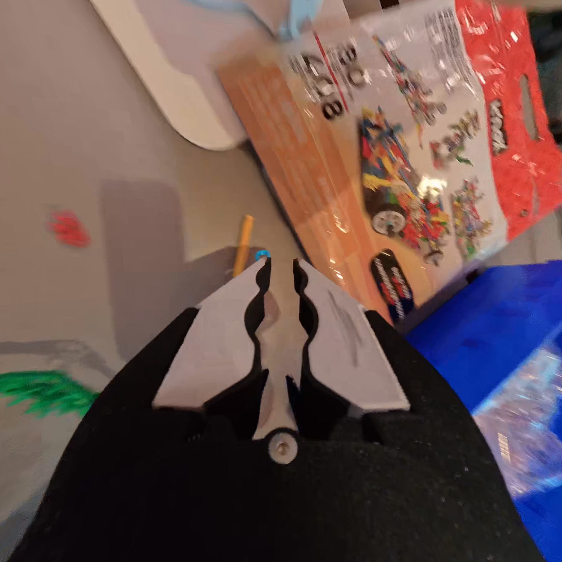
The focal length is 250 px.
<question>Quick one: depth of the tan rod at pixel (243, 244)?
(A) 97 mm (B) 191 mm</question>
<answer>(B) 191 mm</answer>
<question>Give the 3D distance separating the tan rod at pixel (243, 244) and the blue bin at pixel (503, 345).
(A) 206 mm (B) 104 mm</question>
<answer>(A) 206 mm</answer>
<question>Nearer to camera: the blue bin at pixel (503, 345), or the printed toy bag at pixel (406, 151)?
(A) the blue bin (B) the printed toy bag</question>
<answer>(A) the blue bin</answer>
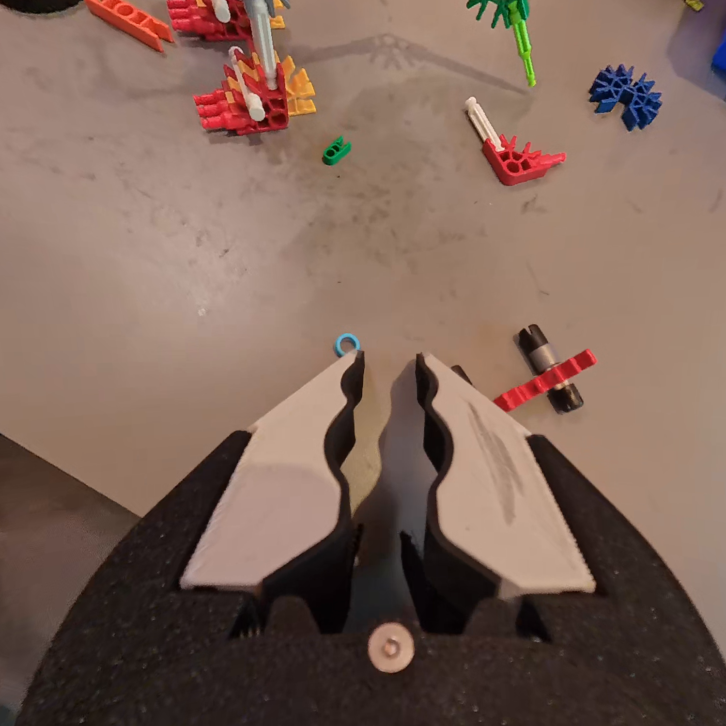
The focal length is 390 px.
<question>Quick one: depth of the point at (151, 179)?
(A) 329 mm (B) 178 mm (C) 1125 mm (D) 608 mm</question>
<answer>(B) 178 mm</answer>
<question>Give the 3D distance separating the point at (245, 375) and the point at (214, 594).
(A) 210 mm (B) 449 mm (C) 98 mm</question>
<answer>(C) 98 mm</answer>
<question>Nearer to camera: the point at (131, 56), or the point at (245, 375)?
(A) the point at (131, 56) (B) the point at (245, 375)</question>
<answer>(B) the point at (245, 375)</answer>
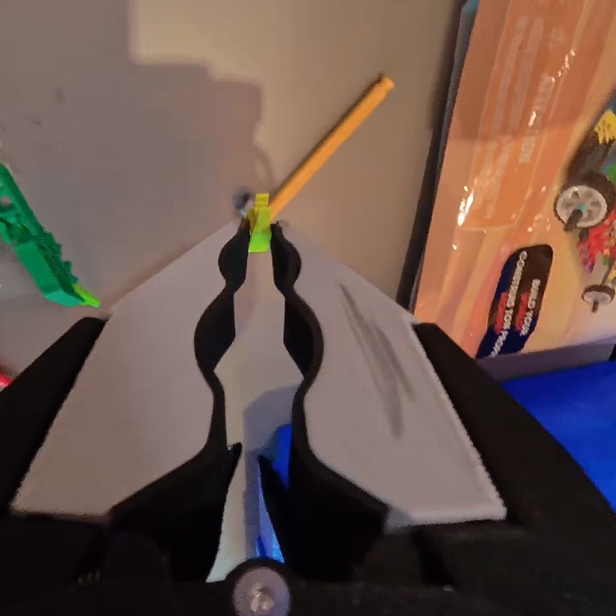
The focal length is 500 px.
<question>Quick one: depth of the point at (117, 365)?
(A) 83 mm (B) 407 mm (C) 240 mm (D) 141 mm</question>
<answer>(A) 83 mm</answer>
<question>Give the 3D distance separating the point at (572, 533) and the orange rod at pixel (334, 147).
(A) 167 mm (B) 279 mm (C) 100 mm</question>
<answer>(A) 167 mm</answer>
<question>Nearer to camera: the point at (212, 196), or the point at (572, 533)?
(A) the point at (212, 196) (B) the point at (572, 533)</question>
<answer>(B) the point at (572, 533)</answer>
